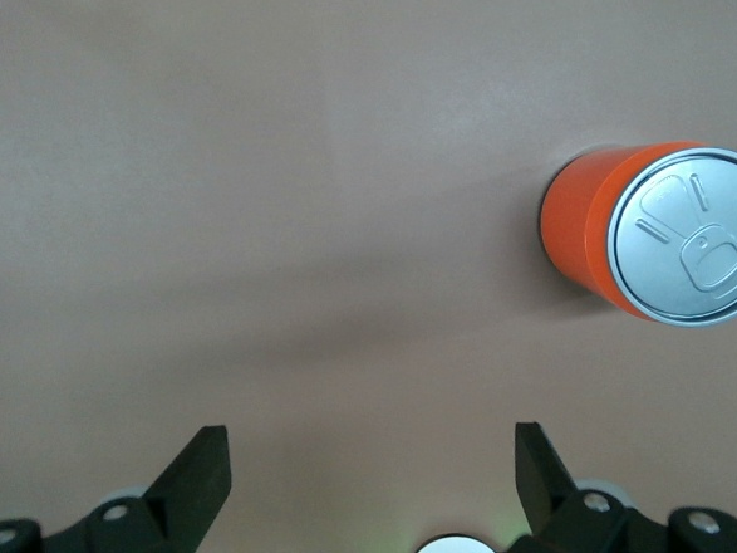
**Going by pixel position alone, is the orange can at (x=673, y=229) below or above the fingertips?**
above

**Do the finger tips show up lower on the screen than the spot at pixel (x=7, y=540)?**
no

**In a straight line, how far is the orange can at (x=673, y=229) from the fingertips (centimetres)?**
about 38.5 cm

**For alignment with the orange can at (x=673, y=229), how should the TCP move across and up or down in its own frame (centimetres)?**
right: 25.8 cm, up: 4.9 cm

